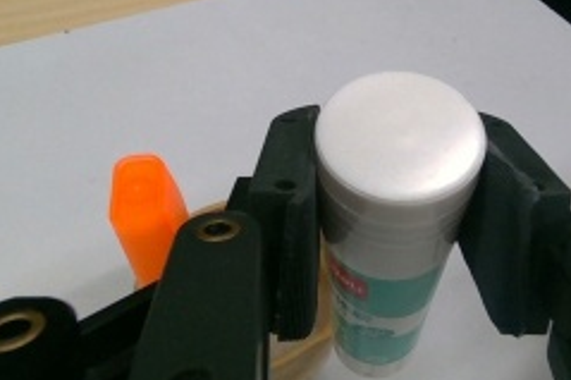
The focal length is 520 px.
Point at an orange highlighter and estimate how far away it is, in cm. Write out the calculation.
Location: (149, 213)
Edge pixels: (116, 229), (182, 201)
Apparent size = √((182 - 116)² + (229 - 201)²) = 72 px
True size ≈ 1.8 cm
Depth = focal length · true size / apparent size = 520 · 1.8 / 72 = 13.0 cm
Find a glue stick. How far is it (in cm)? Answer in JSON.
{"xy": [397, 125], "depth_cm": 9.6}
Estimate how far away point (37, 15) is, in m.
0.375
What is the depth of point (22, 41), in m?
0.357
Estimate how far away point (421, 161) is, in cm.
9.1
